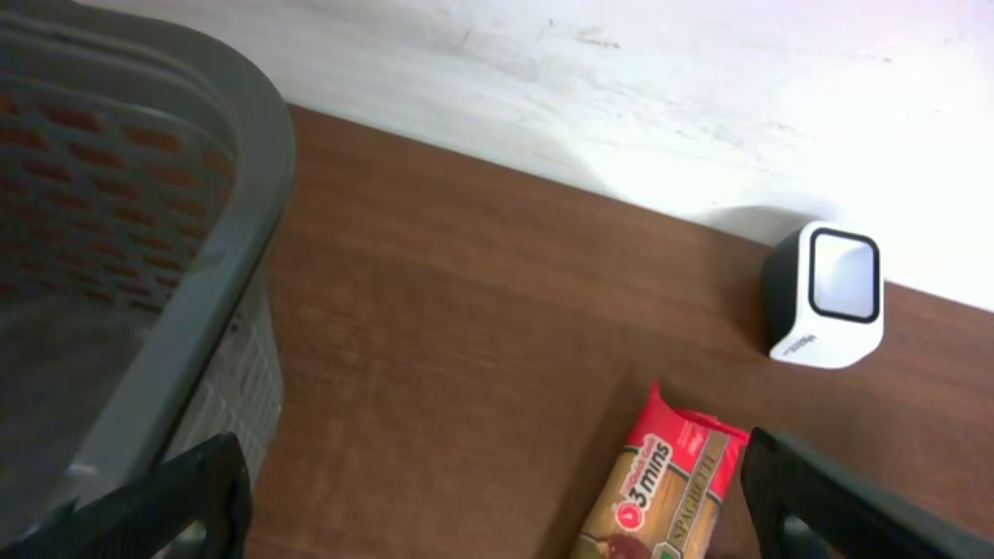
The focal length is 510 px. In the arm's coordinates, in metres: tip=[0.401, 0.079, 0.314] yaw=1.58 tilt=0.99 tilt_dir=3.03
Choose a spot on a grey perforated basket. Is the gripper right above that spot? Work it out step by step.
Grey perforated basket: at (146, 131)
Where the gripper would land: (420, 544)
Offset right in the picture: about -0.149 m
Offset up in the picture: about 0.155 m
Picture right, in the arm's axes = (cos(yaw), sin(yaw)) = (cos(1.58), sin(1.58)) = (-0.009, 1.000)
Picture up, in the arm's axes = (-sin(yaw), cos(yaw)) = (-1.000, -0.009)
Move = offset right * picture right + offset up * picture up = -0.149 * (-0.009, 1.000) + 0.155 * (-1.000, -0.009) = (-0.154, -0.150) m
Target = tip + move = (0.401, 0.079) + (-0.154, -0.150) = (0.247, -0.071) m
Distance to move = sqrt((-0.154)^2 + (-0.150)^2) = 0.215 m
Lined up (within 0.02 m)? 0.215 >= 0.02, so no
